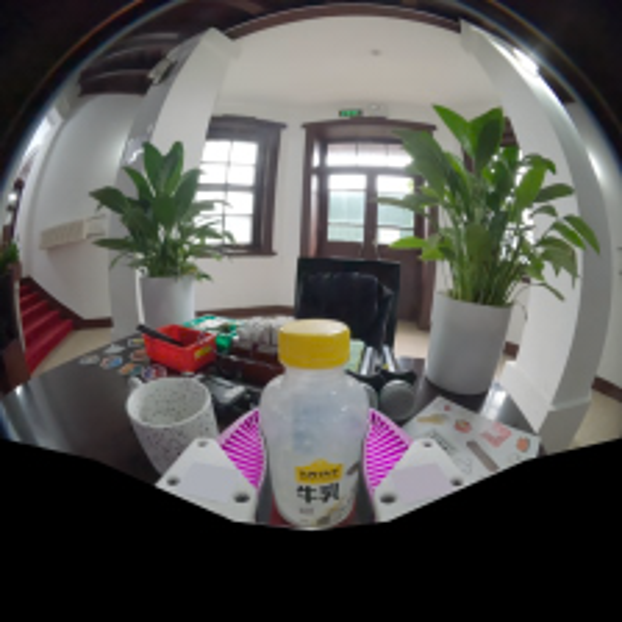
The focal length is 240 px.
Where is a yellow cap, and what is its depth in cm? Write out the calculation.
Pixel: (306, 345)
Edges: (279, 344), (348, 344)
Size in pixels = 348 - 279 = 69 px
True size ≈ 3.0 cm
Depth = focal length * true size / size in pixels = 240 * 3.0 / 69 = 10.4 cm
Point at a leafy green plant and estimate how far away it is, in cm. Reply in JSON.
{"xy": [490, 248], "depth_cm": 28.8}
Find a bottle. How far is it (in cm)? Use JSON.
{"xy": [315, 417], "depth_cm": 9.5}
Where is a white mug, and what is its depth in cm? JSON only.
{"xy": [165, 415], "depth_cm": 22.4}
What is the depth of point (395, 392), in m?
0.273
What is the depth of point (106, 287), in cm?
226.4
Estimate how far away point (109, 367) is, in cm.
35.3
